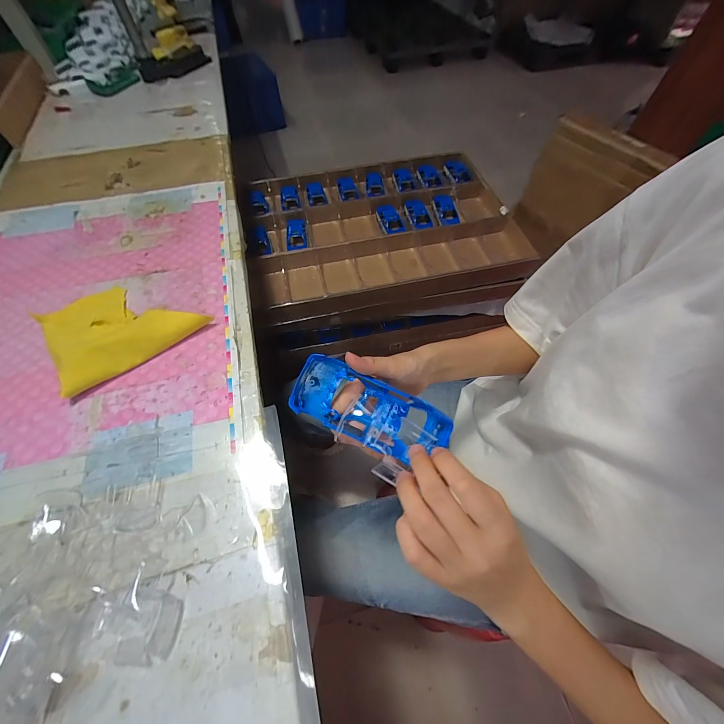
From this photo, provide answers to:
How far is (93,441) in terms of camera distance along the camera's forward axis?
339 millimetres

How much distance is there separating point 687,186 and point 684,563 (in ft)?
0.767

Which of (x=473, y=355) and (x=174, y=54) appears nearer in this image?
(x=473, y=355)

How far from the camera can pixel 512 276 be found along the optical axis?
71.4 centimetres

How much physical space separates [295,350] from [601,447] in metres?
0.621

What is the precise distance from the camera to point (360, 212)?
0.825 metres

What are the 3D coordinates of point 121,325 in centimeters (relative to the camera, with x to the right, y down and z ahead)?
(-30.4, -4.6, 39.3)

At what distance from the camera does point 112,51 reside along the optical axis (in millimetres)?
799

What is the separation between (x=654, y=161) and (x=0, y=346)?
125.3 centimetres

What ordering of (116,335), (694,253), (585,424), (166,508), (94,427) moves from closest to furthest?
(694,253), (585,424), (166,508), (94,427), (116,335)

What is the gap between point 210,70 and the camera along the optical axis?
81.6 centimetres

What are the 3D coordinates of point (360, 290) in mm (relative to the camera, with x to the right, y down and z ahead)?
(-2, -148, 643)

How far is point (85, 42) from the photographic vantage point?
76.3 centimetres

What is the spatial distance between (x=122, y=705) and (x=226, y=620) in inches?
3.32

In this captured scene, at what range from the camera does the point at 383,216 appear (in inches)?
32.09

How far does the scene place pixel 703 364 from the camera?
18.5 centimetres

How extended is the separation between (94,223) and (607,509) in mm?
767

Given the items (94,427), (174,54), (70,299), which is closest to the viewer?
(94,427)

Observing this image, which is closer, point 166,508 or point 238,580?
point 238,580

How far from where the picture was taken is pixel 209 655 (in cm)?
25.2

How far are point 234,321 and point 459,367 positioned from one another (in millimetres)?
299

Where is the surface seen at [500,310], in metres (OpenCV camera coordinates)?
(0.353, -0.131, 0.793)

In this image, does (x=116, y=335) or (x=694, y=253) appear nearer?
(x=694, y=253)
